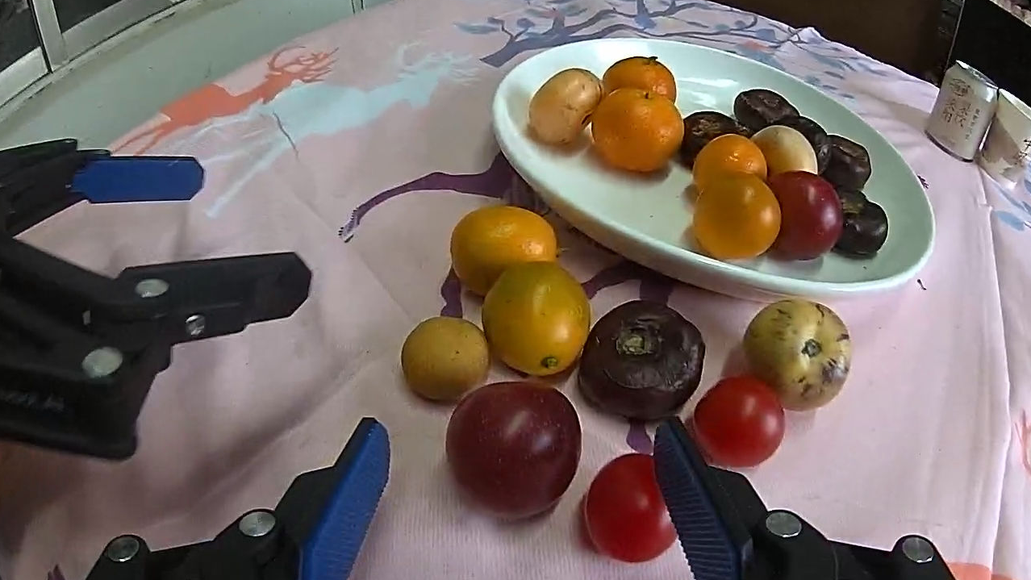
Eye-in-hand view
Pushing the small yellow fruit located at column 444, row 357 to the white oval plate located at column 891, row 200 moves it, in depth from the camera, farther
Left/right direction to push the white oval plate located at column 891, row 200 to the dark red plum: left.
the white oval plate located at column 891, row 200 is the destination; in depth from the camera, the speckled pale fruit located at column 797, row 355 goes farther
